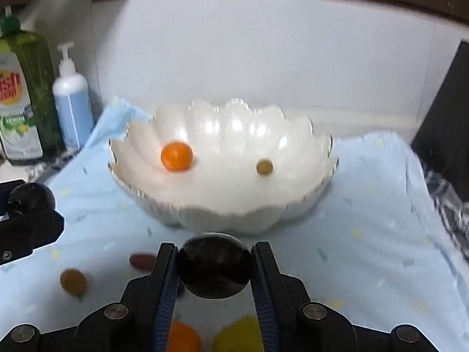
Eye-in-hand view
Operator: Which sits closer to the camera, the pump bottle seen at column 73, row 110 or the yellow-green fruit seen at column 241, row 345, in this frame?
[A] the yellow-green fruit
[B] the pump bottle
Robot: A
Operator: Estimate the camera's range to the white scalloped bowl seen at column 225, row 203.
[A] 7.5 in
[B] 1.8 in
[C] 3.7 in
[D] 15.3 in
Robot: D
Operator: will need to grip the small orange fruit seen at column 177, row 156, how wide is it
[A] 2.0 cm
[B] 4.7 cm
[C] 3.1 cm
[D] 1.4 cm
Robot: B
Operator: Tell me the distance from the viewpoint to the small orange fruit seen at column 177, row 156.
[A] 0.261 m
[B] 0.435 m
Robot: B
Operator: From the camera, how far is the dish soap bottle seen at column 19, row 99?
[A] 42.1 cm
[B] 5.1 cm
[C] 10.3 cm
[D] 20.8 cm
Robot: A
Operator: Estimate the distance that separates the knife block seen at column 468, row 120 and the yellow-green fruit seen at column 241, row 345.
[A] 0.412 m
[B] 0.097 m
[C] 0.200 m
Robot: A
